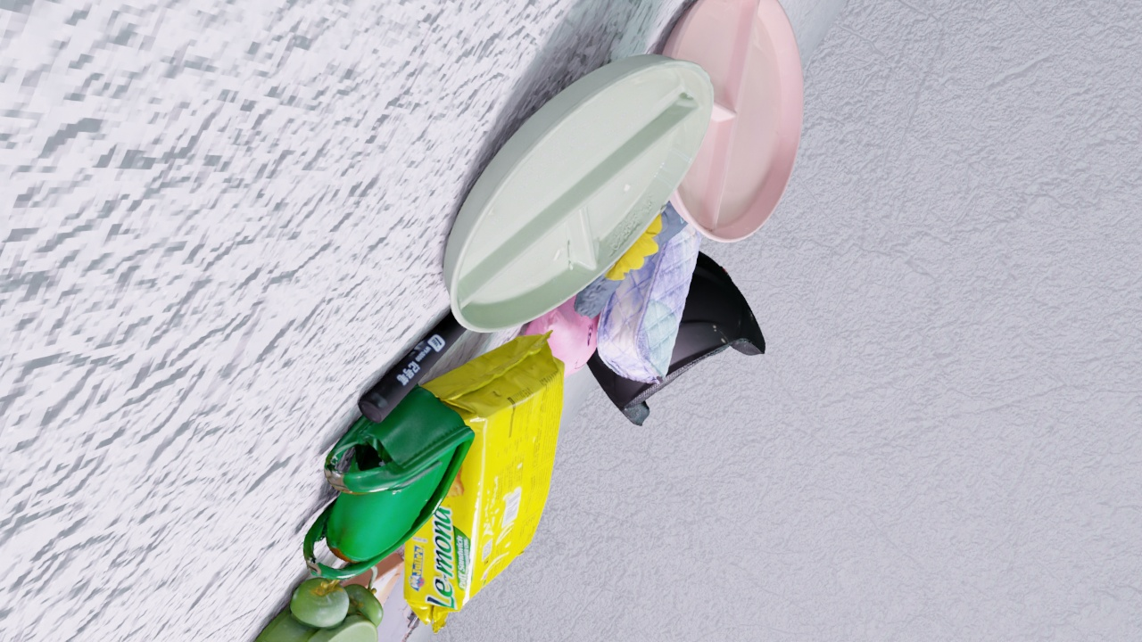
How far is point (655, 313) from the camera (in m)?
0.914
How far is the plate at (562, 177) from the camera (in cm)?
55.1
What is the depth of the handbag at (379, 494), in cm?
58.7
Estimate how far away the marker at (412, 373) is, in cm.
57.0
